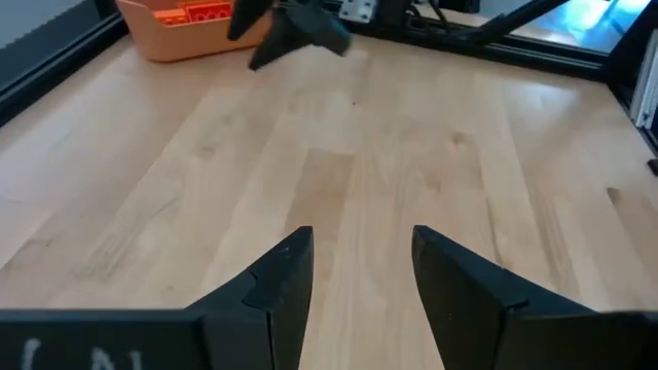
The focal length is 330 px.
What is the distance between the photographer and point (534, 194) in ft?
1.13

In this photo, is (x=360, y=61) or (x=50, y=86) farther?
(x=360, y=61)

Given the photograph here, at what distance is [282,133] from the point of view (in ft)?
1.20

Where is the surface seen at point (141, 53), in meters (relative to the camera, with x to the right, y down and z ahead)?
(-0.246, -0.174, 0.427)

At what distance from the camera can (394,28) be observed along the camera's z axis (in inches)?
20.94

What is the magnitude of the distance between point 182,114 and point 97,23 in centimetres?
23.1

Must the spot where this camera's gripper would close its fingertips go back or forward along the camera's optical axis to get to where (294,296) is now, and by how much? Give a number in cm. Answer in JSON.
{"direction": "back", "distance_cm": 3.3}

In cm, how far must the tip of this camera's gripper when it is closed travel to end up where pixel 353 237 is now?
17.9

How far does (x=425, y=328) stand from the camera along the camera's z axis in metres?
0.24

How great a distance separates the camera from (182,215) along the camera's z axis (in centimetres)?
28.3

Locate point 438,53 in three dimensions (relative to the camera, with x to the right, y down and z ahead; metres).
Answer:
(0.170, -0.215, 0.529)

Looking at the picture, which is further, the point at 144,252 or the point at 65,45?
the point at 65,45

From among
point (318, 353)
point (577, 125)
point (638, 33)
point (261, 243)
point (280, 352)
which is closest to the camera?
point (280, 352)

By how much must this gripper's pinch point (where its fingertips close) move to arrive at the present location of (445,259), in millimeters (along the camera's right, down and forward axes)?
(17, -2, -29)

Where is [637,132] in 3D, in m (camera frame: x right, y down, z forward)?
(0.411, -0.076, 0.442)

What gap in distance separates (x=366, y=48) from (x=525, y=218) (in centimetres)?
34.0

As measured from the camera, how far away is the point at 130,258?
25.2cm

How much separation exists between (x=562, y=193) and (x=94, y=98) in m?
0.52

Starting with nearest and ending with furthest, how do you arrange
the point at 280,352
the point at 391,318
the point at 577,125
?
1. the point at 280,352
2. the point at 391,318
3. the point at 577,125

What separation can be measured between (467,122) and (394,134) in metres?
0.10

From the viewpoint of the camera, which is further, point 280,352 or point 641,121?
point 641,121

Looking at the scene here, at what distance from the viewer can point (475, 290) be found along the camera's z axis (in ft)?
0.22

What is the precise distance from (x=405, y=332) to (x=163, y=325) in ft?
0.77

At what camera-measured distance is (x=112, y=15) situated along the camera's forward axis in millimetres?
466

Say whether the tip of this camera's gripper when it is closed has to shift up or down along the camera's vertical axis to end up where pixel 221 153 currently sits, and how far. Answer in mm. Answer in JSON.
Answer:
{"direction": "up", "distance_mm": 54}

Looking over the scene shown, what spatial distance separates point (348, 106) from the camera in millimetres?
409

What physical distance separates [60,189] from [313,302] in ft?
0.79
